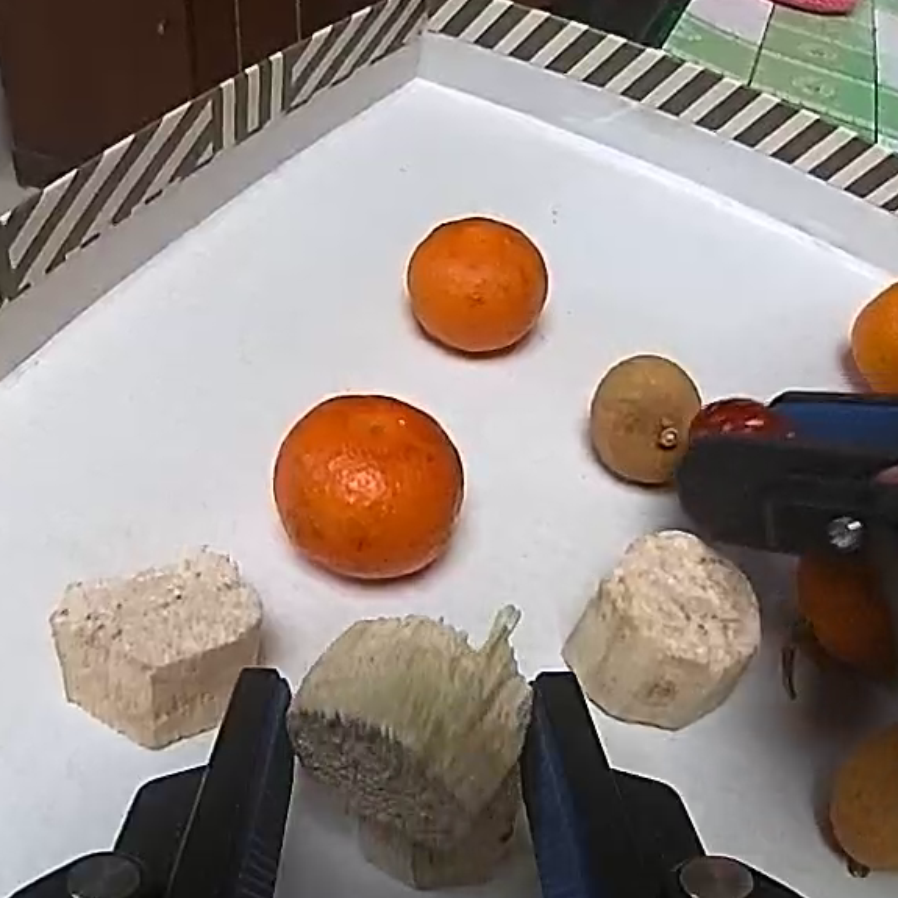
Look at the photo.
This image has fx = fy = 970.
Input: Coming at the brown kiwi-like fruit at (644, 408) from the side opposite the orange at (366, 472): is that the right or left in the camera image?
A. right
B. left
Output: A
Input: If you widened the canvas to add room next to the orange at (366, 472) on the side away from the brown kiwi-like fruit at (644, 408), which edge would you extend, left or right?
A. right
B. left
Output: B
